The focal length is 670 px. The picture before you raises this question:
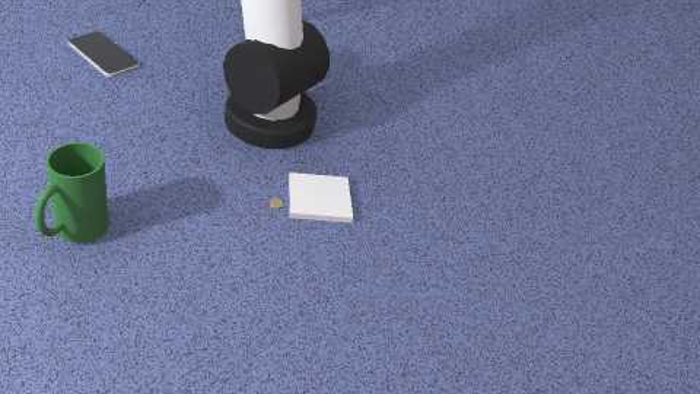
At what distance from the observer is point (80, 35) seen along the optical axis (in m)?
1.14

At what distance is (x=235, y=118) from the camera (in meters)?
1.00

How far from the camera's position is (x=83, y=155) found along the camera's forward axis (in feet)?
2.58

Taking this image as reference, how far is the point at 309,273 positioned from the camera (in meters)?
0.84

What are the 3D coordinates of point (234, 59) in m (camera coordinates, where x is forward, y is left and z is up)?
(0.951, 0.166, 0.199)

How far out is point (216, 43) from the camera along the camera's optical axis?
47.95 inches

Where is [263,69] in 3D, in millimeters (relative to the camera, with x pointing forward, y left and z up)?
(928, 121, 178)

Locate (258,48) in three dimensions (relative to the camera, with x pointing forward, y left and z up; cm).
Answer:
(91.6, 12.6, 20.4)

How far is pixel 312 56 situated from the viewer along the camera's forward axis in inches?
38.34

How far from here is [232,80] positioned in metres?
0.97

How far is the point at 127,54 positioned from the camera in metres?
1.12

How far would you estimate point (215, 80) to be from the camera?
3.683ft
